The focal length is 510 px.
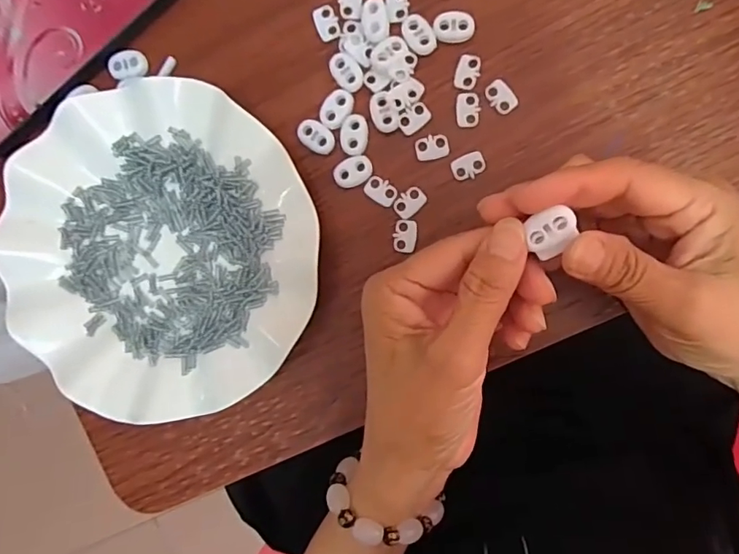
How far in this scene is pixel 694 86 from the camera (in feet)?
0.893

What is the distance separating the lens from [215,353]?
12.10 inches

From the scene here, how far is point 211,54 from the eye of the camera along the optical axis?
321 mm

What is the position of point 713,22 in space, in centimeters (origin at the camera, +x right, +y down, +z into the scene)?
(18.9, -13.9, 27.3)

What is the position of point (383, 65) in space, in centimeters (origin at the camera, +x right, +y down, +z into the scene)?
(0.9, -11.8, 29.5)

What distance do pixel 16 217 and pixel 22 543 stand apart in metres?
1.316

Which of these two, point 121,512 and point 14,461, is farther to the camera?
point 121,512

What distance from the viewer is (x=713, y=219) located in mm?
196

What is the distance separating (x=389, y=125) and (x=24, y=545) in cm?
147.3

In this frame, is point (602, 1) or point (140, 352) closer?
point (602, 1)

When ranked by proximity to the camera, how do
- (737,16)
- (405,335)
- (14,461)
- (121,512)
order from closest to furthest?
(405,335), (737,16), (14,461), (121,512)

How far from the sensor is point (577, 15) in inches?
11.18

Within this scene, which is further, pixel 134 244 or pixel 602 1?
pixel 134 244

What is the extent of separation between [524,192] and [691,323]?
0.084 m

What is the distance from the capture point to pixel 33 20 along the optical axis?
0.327m

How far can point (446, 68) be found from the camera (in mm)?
294

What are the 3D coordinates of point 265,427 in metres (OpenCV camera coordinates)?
(-0.063, 0.093, 0.318)

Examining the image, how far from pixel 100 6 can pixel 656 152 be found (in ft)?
1.075

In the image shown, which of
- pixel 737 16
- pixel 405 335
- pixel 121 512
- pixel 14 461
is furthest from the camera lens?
pixel 121 512

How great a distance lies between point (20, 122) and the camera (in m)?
0.326

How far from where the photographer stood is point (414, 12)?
11.66 inches

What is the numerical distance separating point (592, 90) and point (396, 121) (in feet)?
0.363

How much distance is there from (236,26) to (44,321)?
0.678 feet
